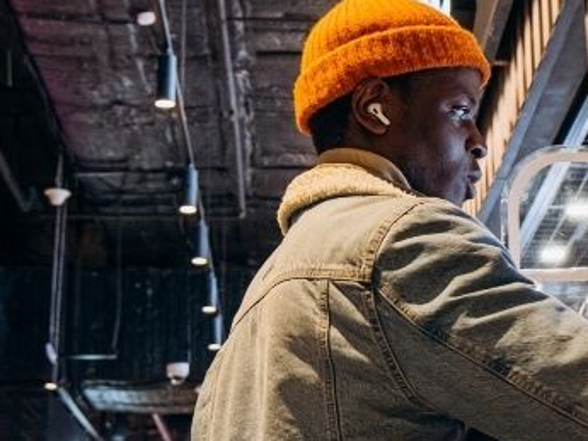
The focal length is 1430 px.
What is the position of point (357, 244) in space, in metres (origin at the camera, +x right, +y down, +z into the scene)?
(0.07, 0.03, 1.52)

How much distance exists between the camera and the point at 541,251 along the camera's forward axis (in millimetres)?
2770

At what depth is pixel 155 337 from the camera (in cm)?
1433

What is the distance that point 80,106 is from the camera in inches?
429

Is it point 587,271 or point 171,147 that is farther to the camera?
point 171,147

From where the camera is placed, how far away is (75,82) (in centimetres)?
1038

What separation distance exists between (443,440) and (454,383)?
0.31 ft

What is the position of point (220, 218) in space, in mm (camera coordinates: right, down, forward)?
(-702, -17, 13959)

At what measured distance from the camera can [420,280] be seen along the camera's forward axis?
4.78ft

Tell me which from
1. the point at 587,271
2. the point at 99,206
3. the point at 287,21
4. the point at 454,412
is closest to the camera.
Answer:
the point at 454,412

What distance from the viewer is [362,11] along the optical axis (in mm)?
1714

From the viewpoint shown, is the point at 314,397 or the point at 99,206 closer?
the point at 314,397

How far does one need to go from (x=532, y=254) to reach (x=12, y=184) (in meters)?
9.87

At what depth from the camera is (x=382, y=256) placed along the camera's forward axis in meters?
1.49

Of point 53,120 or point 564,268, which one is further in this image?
point 53,120

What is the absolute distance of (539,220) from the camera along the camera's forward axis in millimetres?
2596

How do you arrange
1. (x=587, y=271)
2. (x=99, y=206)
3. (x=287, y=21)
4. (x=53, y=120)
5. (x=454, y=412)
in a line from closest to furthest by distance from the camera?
(x=454, y=412)
(x=587, y=271)
(x=287, y=21)
(x=53, y=120)
(x=99, y=206)

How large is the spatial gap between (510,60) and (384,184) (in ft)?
13.6

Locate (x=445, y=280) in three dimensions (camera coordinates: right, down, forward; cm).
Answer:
(15, 6, 145)

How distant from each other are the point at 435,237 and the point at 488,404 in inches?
7.3

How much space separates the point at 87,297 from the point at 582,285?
39.9 feet

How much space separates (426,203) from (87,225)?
14.1 m

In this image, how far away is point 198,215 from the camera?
37.1 ft
